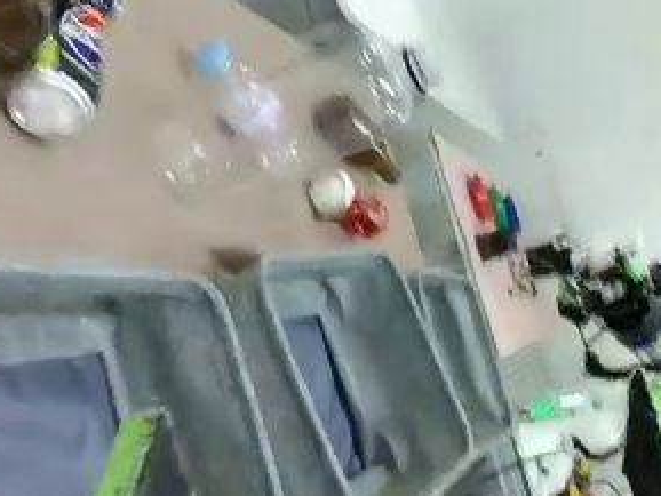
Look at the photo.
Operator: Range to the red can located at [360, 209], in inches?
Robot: ~37.4 in.
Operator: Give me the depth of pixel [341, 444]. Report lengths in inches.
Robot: ~30.7 in.
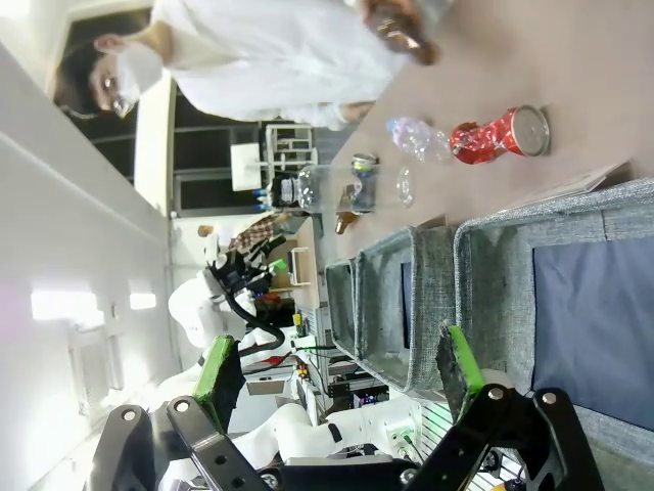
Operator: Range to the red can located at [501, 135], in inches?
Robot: ~13.2 in.
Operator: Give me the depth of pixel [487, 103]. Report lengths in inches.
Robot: ~16.2 in.
